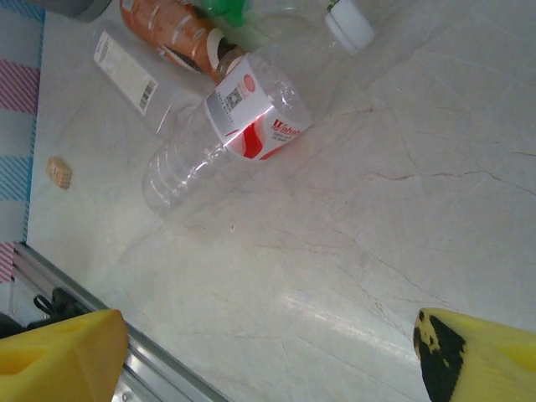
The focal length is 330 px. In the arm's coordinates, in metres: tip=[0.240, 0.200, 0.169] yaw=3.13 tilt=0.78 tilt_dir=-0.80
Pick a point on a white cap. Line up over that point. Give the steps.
White cap: at (345, 20)
Where the gripper would land: (403, 264)
Gap right in the picture: about -0.017 m
Gap up in the picture: about 0.151 m
Picture right, in the arm's axes = (cos(yaw), sin(yaw)) = (cos(3.13), sin(3.13)) = (-1.000, 0.012)
Picture up, in the arm's axes = (-sin(yaw), cos(yaw)) = (-0.012, -1.000)
Move = gap right * picture right + gap up * picture up = -0.017 * (-1.000, 0.012) + 0.151 * (-0.012, -1.000) = (0.015, -0.151) m
Target = tip + move = (0.240, 0.200) + (0.015, -0.151) = (0.255, 0.049) m
Distance to move = sqrt(0.015^2 + (-0.151)^2) = 0.152 m
Lined up before moving (within 0.02 m)? 0.152 >= 0.02, so no
